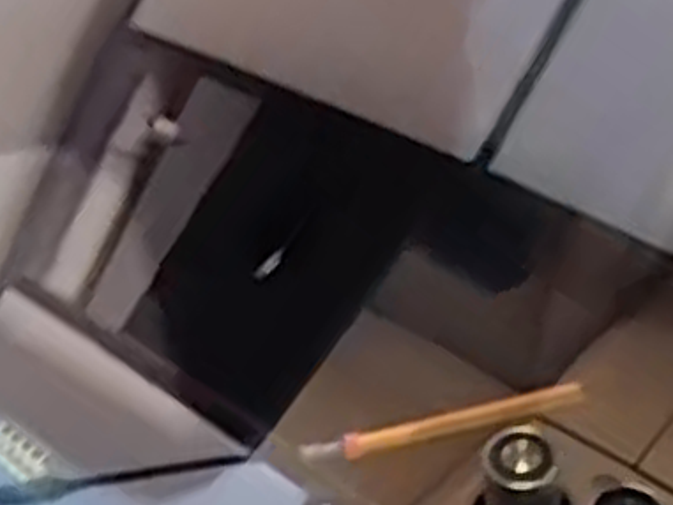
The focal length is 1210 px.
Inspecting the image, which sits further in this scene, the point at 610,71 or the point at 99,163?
the point at 99,163

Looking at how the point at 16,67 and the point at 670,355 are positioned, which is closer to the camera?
the point at 670,355

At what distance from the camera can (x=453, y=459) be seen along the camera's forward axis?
151.6cm

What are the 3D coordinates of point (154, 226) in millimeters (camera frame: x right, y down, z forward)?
(-284, -40, 1920)

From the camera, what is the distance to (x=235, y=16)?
6.296 feet

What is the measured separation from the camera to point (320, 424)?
160.5 cm

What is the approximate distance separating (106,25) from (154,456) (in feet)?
2.228

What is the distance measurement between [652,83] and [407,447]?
0.554 m

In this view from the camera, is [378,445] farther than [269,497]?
No

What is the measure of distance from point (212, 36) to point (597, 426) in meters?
0.931

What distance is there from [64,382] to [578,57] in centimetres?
102.1

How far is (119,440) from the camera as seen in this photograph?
190.3cm

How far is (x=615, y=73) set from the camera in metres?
1.315

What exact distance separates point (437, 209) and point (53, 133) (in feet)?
2.278

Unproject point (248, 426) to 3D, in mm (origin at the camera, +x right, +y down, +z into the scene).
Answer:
(-127, 250, 1742)

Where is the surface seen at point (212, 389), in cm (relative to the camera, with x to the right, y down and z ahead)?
(-18.8, 20.9, 185.4)

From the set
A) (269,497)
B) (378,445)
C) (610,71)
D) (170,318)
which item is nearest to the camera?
(610,71)

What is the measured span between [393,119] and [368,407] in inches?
22.41

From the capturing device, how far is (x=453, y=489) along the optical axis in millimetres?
1526

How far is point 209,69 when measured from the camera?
77.83 inches

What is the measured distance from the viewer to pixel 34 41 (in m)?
1.943

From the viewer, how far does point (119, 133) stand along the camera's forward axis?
76.54 inches

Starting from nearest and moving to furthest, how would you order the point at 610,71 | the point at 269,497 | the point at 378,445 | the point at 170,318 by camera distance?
the point at 610,71, the point at 378,445, the point at 269,497, the point at 170,318
